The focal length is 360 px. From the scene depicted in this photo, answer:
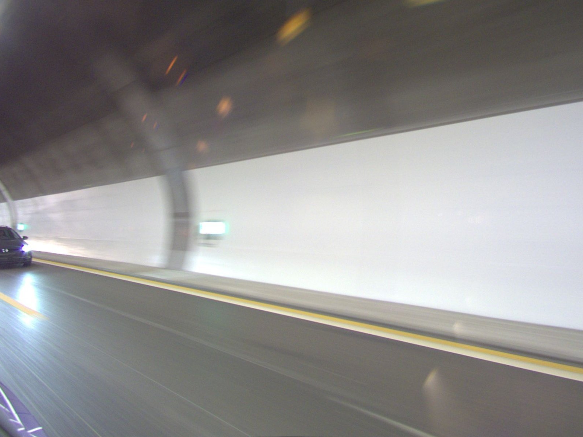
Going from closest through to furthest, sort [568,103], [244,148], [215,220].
[568,103], [244,148], [215,220]

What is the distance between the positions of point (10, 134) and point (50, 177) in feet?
8.09

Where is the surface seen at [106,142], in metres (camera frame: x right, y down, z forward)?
(-6.63, -2.63, 13.01)

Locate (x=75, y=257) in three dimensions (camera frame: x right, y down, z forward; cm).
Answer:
(-984, 172, 1657)

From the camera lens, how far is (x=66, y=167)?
16.3 meters

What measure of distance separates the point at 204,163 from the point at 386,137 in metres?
5.54

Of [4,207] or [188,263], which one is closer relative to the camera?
[188,263]

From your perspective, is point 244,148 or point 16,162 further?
point 16,162

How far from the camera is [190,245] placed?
11206 millimetres

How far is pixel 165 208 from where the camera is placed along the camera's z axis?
12.2 m

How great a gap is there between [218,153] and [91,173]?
27.5 feet

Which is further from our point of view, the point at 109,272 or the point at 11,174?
the point at 11,174

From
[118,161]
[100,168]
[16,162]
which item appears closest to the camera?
[118,161]

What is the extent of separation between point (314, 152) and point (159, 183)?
6.61 meters

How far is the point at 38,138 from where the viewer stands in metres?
15.9

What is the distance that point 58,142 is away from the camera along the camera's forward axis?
15.1 meters

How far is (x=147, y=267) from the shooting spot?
40.9 ft

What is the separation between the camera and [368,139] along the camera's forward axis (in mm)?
6930

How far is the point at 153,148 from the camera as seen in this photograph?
1144cm

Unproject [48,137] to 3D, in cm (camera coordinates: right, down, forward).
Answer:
(-1021, -332, 1528)

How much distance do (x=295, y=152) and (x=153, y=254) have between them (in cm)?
700

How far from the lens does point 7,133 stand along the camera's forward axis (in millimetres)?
17137

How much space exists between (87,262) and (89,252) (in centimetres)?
240
